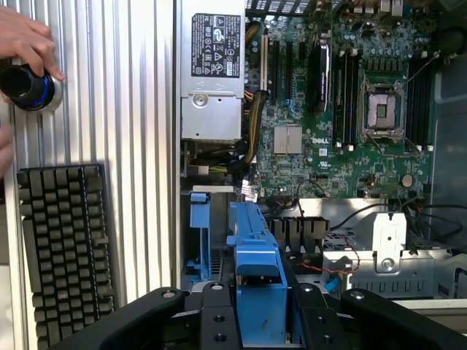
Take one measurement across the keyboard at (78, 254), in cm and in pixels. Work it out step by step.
True size ≈ 12.1 cm
Endpoints: (28, 259), (109, 252)
Size in the image = √((109 - 28)² + (259 - 252)²) = 81 px
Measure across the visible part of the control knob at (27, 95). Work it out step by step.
True size ≈ 5.9 cm
Endpoints: (25, 110), (32, 72)
Size in the image = √((32 - 25)² + (110 - 72)²) = 39 px
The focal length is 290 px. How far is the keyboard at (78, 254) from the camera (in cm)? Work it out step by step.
Depth = focal length · true size / size in the image = 290 · 12.1 / 81 = 43.3 cm
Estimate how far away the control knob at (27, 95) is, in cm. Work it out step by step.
Depth = focal length · true size / size in the image = 290 · 5.9 / 39 = 43.9 cm
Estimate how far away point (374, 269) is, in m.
0.399
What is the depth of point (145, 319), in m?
0.087
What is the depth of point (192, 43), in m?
0.294
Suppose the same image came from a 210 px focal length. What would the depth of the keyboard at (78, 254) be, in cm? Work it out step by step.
Depth = focal length · true size / size in the image = 210 · 12.1 / 81 = 31.4 cm
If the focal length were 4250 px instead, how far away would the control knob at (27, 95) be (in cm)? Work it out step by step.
Depth = focal length · true size / size in the image = 4250 · 5.9 / 39 = 642.9 cm
